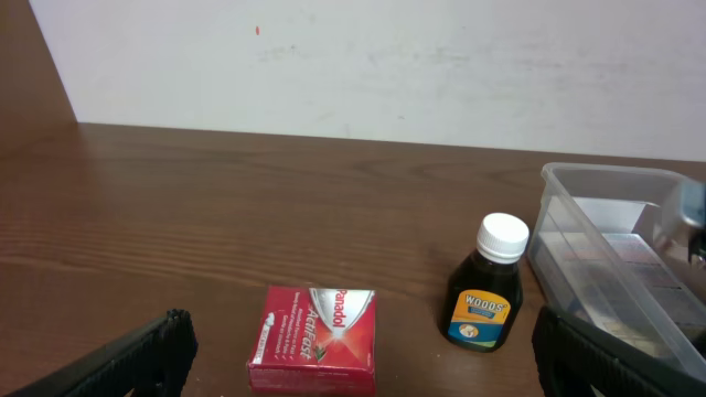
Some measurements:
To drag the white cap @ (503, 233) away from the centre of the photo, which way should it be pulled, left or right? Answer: Right
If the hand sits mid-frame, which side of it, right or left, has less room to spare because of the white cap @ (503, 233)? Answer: Right
